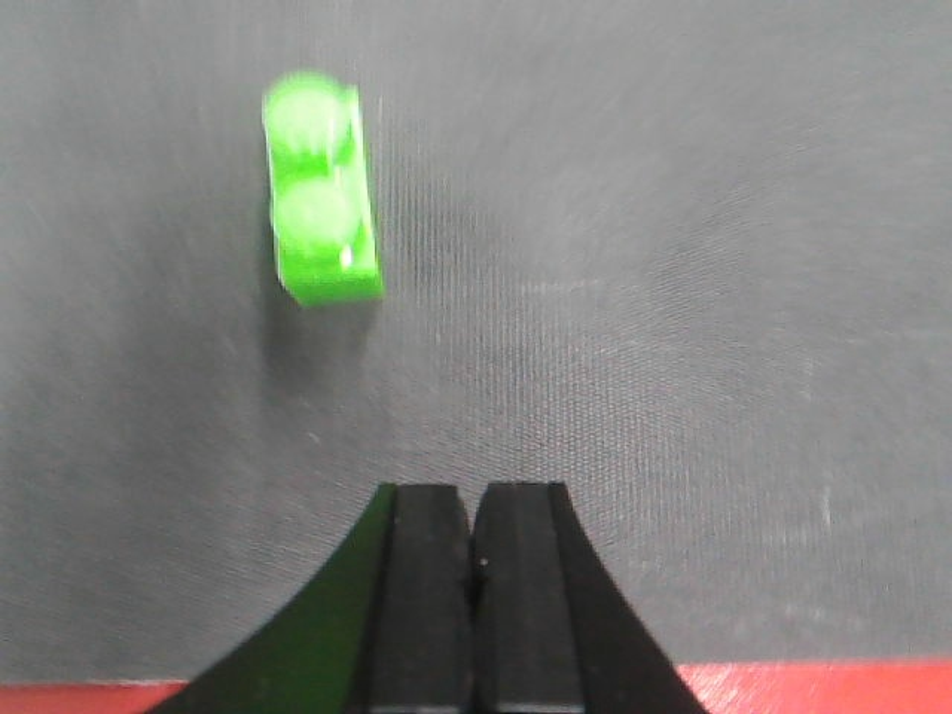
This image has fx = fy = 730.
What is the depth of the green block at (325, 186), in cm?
23.8
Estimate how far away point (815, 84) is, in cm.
29.0
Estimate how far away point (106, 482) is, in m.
0.258
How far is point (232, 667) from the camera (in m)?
0.067
